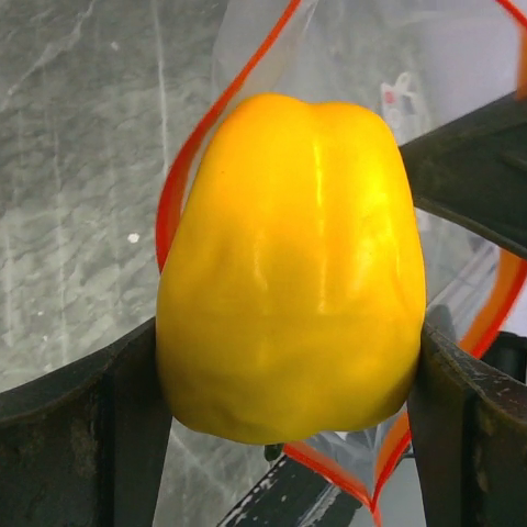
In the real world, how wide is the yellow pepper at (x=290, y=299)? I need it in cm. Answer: 6.1 cm
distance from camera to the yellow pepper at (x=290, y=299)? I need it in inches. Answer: 4.1 in
